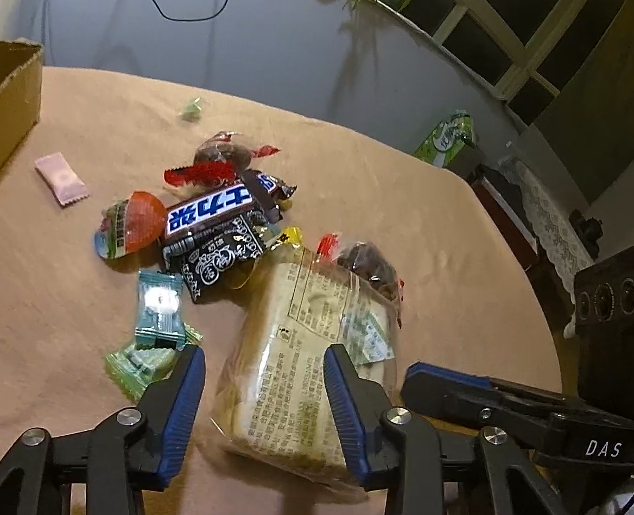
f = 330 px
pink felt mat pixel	No pink felt mat visible
pixel of the bread pack	(311, 368)
